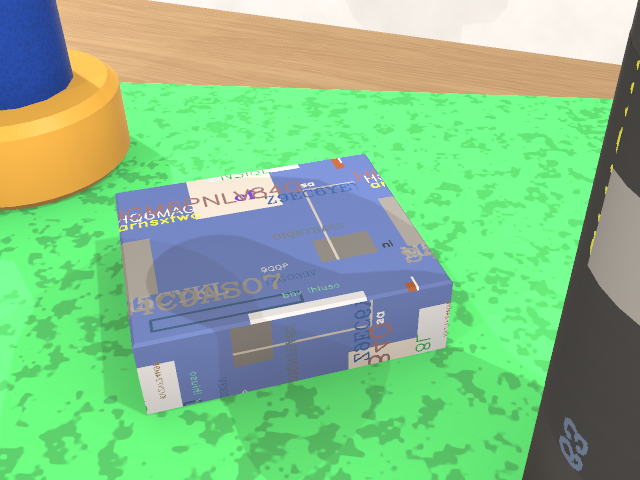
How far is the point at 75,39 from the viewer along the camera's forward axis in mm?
425

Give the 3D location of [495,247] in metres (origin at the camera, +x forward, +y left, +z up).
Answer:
(0.256, -0.062, -0.003)

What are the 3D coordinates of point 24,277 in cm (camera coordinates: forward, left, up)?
(24.7, 10.0, -1.3)

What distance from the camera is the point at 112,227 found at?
0.884ft

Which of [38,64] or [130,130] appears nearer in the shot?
[38,64]

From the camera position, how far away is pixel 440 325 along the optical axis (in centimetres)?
20.9

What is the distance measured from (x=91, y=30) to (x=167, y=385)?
30.9 cm

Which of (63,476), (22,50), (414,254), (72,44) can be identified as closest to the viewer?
(63,476)

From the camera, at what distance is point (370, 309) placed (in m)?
0.198

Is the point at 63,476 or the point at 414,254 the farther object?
the point at 414,254

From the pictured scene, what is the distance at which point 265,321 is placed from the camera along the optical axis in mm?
190

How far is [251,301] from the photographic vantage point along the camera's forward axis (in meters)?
0.195

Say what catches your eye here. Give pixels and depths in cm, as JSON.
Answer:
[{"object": "box", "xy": [273, 280], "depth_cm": 20.2}]

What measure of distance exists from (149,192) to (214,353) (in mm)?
72

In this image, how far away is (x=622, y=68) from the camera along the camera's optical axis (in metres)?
0.109

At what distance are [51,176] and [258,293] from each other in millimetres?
120

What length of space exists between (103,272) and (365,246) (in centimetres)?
9.4

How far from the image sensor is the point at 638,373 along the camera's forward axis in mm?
112
